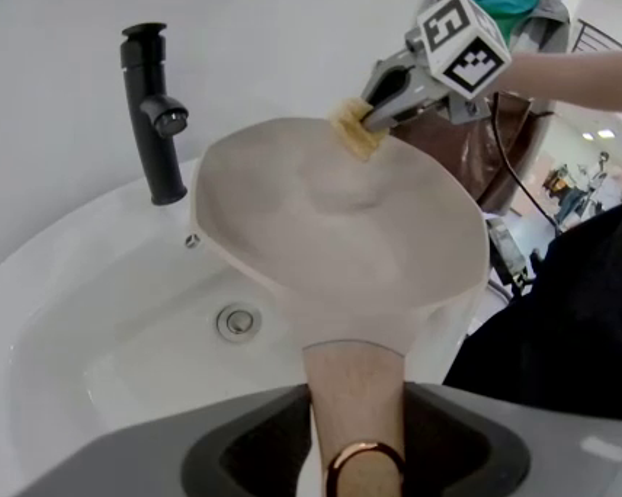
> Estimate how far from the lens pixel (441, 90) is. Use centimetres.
About 19.2cm
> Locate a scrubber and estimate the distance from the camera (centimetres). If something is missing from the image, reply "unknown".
(355, 130), 27.7cm
